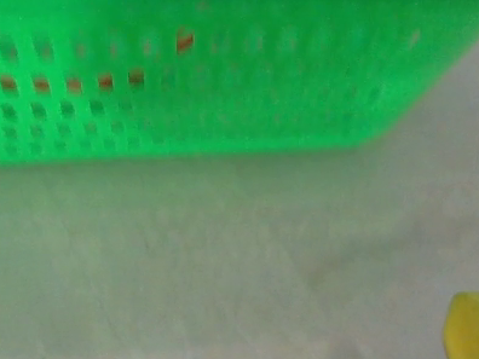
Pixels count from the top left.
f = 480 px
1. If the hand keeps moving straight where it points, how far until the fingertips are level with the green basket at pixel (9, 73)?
2.9 centimetres
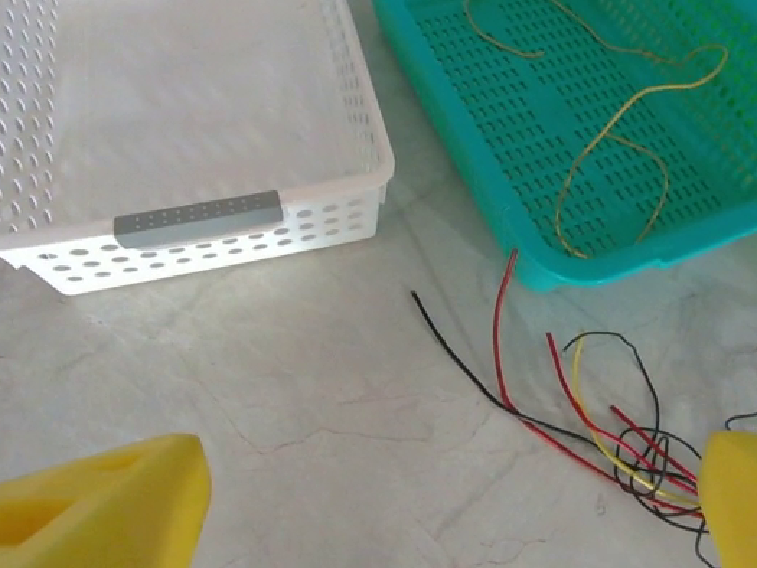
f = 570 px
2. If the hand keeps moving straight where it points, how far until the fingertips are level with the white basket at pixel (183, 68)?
37.7 centimetres
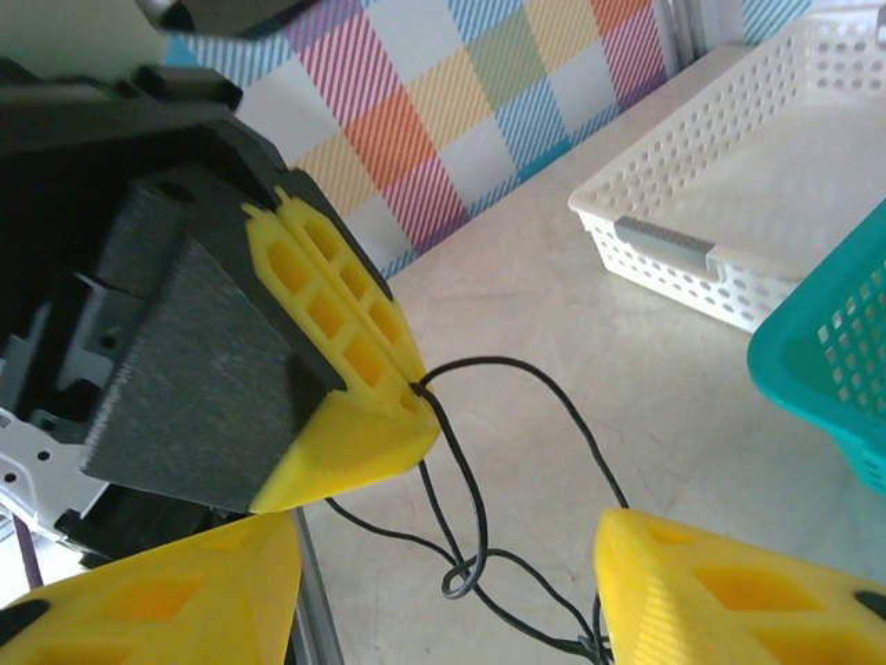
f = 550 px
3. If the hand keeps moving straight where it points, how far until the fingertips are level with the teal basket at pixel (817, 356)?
15.5 centimetres
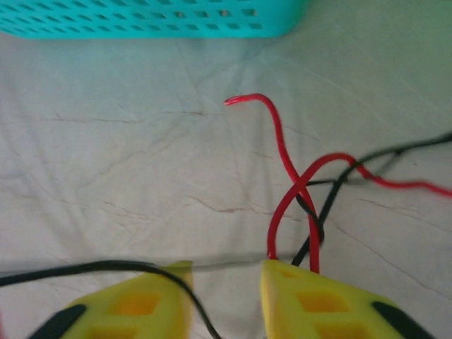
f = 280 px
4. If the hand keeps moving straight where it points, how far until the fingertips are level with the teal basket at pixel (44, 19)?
9.4 centimetres
